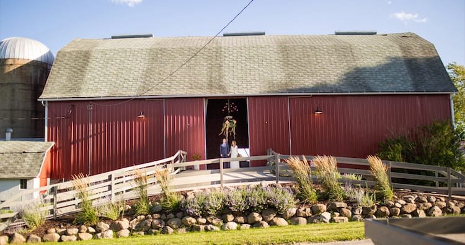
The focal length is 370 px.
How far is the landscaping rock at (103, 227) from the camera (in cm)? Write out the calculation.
Edges: (95, 227), (109, 227)
Physical size ≈ 33.1 cm
Size in the image = 109 − 95 = 14 px
Distance from the camera = focal length × physical size / size in the image = 370 × 33.1 / 14 = 874.8 cm
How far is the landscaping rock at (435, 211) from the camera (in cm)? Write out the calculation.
Edges: (428, 211), (442, 211)
Physical size ≈ 34.1 cm
Size in the image = 442 − 428 = 14 px
Distance from the camera = focal length × physical size / size in the image = 370 × 34.1 / 14 = 901.2 cm
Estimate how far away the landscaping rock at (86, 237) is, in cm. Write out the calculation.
Edges: (77, 236), (92, 236)
Physical size ≈ 34.5 cm
Size in the image = 92 − 77 = 15 px
Distance from the camera = focal length × physical size / size in the image = 370 × 34.5 / 15 = 851.0 cm
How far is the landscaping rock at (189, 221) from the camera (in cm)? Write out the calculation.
Edges: (181, 220), (196, 220)
Physical size ≈ 33.9 cm
Size in the image = 196 − 181 = 15 px
Distance from the camera = focal length × physical size / size in the image = 370 × 33.9 / 15 = 836.2 cm
